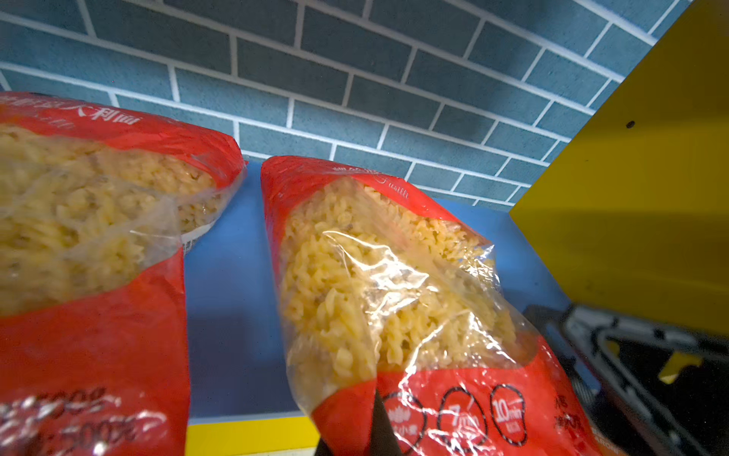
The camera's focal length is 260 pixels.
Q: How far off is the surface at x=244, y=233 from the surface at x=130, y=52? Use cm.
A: 22.9 centimetres
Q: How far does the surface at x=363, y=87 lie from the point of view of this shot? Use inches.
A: 12.1 inches
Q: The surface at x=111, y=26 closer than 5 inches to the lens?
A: no
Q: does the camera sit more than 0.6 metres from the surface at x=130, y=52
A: no
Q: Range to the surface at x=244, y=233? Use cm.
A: 19.1 centimetres
